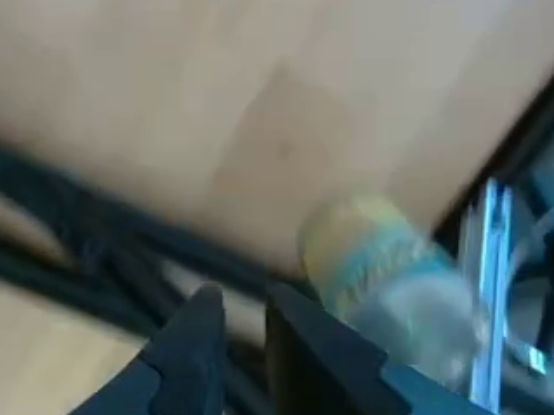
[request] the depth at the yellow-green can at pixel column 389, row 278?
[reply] about 26.5cm
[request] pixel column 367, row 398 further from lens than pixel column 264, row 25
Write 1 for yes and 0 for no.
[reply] 0
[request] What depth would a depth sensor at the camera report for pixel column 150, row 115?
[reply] about 30.2cm
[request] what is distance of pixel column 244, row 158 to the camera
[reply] about 32.4cm
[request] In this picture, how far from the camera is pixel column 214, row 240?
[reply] about 33.9cm
